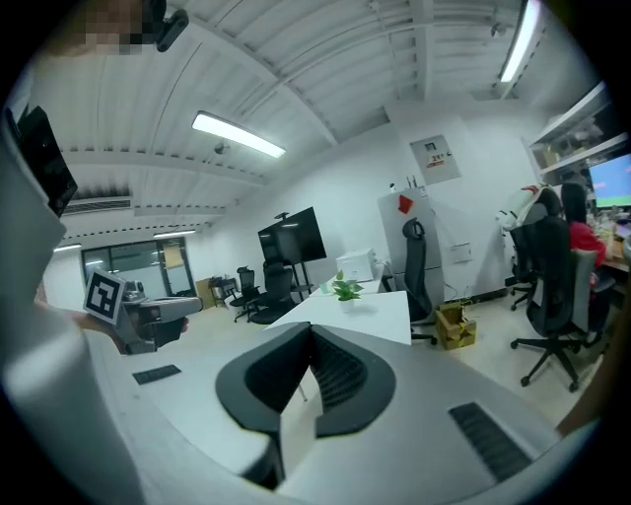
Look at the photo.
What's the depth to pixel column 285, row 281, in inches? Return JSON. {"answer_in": 87.0}
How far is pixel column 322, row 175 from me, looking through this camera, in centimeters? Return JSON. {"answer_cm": 233.6}
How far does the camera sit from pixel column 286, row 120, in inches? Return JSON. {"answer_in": 64.0}
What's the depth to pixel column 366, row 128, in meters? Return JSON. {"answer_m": 1.851}
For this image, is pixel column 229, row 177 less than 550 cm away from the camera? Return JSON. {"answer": true}
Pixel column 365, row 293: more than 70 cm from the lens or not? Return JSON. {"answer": true}
